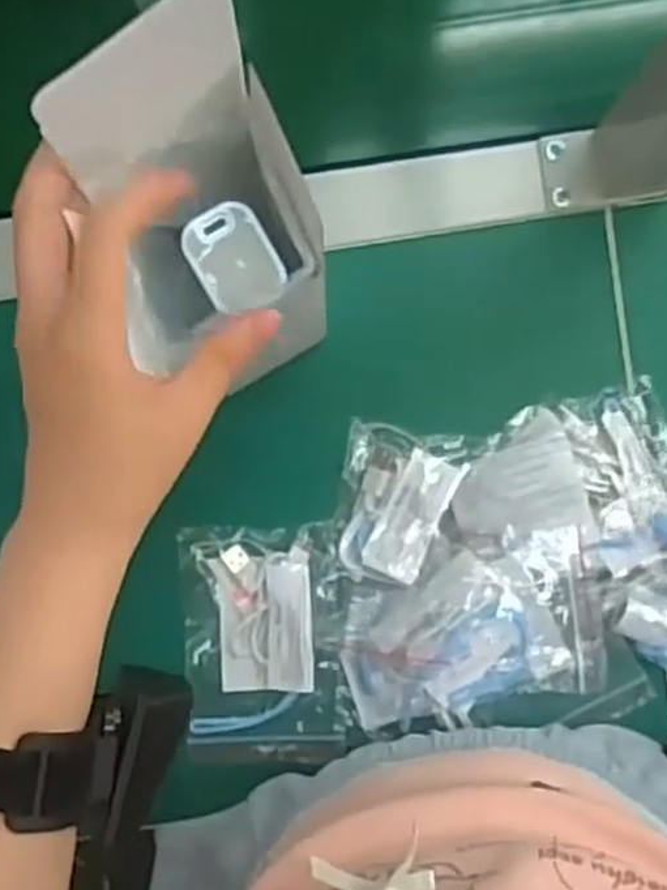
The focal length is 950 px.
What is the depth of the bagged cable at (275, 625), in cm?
51.7
